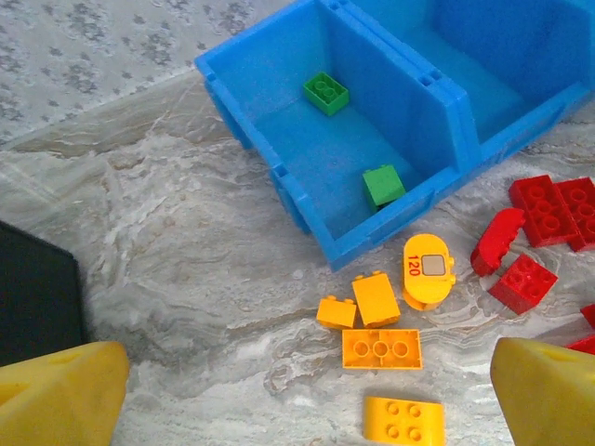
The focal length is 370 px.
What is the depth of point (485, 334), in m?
0.314
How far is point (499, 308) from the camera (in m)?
0.321
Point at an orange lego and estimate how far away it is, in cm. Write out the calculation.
Position in the image: (381, 348)
Opposite edges: (342, 349), (421, 349)
Size in pixels = 421 - 342 = 79 px
Physical size ≈ 6.6 cm
Depth = focal length × physical size / size in pixels = 370 × 6.6 / 79 = 30.9 cm
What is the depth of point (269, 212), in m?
0.404
